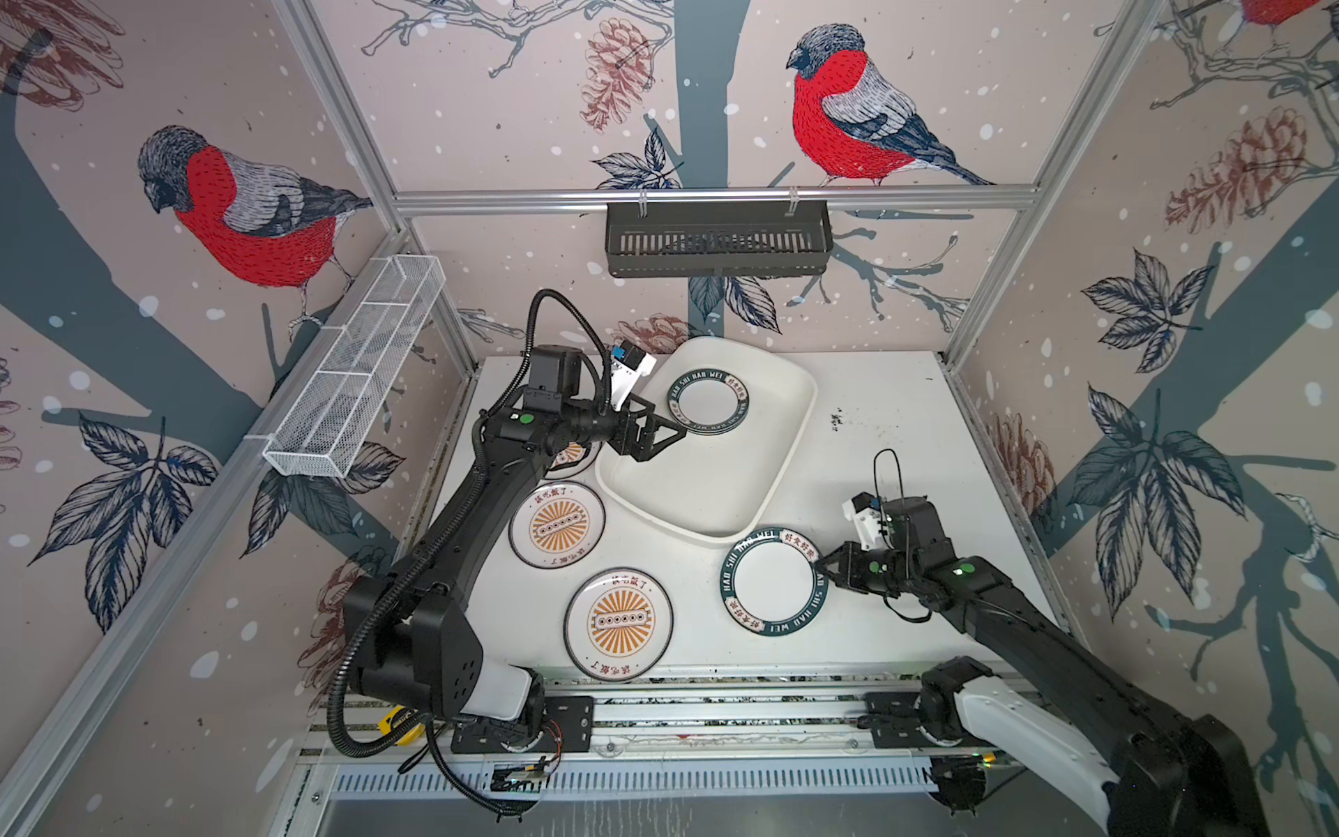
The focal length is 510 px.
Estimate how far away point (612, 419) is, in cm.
69.1
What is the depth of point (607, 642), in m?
0.822
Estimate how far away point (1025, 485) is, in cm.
101.2
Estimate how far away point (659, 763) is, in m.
0.720
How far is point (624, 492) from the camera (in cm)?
100.8
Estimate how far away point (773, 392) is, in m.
1.123
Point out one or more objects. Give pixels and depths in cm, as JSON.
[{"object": "black hanging wire basket", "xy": [672, 243], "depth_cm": 107.0}]
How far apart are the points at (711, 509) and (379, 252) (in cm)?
77.4
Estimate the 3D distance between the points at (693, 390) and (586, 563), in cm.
44.3
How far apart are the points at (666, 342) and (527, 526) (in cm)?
54.3
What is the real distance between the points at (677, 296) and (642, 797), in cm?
90.4
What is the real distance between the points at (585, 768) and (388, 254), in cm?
90.0
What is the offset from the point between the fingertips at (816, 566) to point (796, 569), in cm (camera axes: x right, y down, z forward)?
-3.0, 0.8, 0.8
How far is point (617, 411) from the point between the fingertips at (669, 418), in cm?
10.4
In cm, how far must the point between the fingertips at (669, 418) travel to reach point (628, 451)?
10.5
